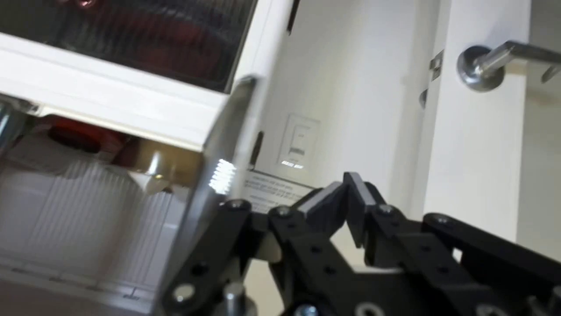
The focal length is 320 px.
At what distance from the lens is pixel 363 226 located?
0.12 m

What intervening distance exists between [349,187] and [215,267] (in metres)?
0.08

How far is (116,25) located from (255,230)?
338 millimetres

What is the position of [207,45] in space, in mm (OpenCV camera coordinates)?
(-83, -128, 364)

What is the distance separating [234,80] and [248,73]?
17mm

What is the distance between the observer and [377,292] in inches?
3.10

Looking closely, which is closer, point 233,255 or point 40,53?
point 233,255

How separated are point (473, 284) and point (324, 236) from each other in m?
0.04

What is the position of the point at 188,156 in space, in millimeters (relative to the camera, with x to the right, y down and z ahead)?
(-131, -4, 455)

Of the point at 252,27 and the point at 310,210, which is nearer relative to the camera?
the point at 310,210

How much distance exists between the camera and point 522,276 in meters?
0.10

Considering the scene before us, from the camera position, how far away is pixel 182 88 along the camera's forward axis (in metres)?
0.34

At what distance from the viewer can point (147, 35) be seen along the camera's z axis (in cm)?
35.6

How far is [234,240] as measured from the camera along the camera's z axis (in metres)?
0.10

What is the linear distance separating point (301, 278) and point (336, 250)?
1.5 centimetres

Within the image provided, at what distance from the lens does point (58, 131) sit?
45.9cm

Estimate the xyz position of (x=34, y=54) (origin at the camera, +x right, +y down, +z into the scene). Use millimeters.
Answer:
(-251, -106, 328)

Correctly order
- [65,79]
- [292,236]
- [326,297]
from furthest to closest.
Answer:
1. [65,79]
2. [292,236]
3. [326,297]

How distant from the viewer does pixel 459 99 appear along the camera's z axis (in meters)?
0.59

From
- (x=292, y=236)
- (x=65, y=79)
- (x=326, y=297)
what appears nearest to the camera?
(x=326, y=297)

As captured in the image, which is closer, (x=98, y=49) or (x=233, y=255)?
(x=233, y=255)

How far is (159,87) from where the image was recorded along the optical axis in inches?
13.29

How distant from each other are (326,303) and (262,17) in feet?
1.15
